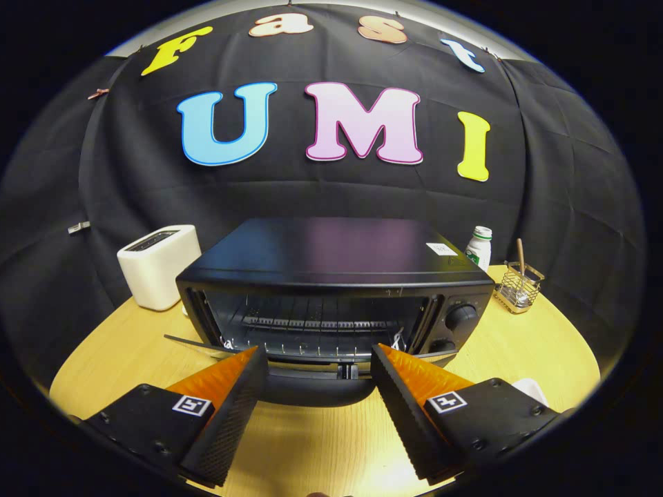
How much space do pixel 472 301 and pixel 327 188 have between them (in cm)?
54.1

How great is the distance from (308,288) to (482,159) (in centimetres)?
84.9

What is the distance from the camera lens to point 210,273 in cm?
19.3

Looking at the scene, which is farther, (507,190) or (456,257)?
(507,190)

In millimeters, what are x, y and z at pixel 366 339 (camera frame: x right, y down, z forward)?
(50, 145, 288)

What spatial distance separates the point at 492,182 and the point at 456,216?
0.810 feet

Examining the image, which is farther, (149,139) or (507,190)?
(507,190)

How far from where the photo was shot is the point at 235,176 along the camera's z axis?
23.33 inches

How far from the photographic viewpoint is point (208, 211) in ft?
2.025

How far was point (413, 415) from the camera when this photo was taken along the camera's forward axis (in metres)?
0.060

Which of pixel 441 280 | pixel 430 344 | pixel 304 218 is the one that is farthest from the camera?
pixel 304 218

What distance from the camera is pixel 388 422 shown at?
0.189m

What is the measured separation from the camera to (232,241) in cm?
27.6

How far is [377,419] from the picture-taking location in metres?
0.197

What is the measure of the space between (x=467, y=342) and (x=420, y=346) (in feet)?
0.554

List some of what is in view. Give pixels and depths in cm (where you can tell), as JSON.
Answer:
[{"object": "wooden table", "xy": [523, 345]}, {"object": "wire rack", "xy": [315, 323]}, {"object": "white toaster", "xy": [158, 266], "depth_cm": 35.0}, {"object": "wire holder", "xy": [519, 286]}, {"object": "white bottle", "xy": [480, 246], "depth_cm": 36.9}, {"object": "black toaster oven", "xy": [329, 262], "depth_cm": 22.0}]

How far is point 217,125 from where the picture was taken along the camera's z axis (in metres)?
0.521

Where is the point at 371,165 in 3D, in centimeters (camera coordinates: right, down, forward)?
(11.9, -28.3, 62.5)
